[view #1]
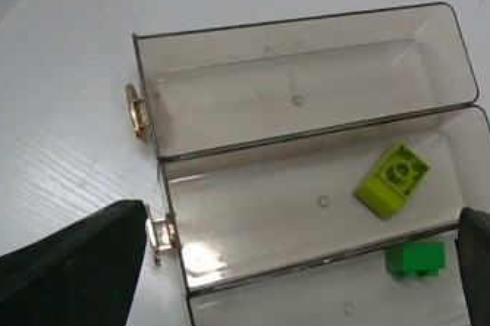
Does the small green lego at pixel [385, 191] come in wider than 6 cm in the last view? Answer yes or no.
no

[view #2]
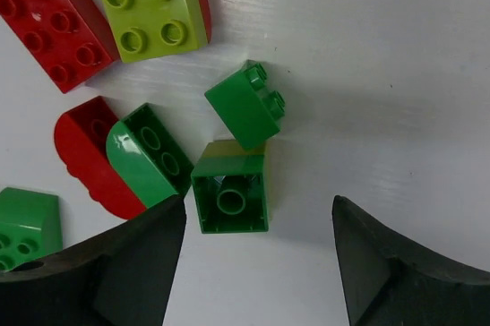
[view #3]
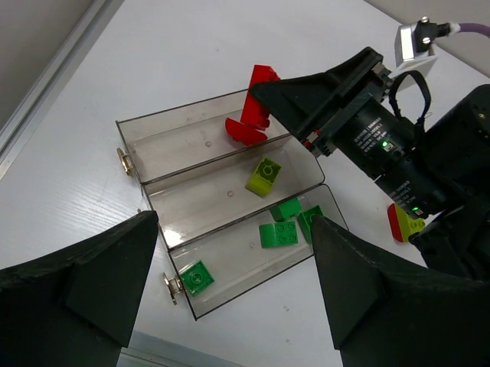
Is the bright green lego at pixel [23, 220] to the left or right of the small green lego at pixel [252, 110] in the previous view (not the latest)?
left

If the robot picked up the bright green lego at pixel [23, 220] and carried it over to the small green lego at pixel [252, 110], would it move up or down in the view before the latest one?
up

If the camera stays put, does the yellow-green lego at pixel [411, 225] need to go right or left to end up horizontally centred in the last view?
left

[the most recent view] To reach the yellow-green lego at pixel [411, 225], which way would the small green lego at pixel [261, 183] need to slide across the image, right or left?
right

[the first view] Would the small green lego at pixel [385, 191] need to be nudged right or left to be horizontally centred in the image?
left

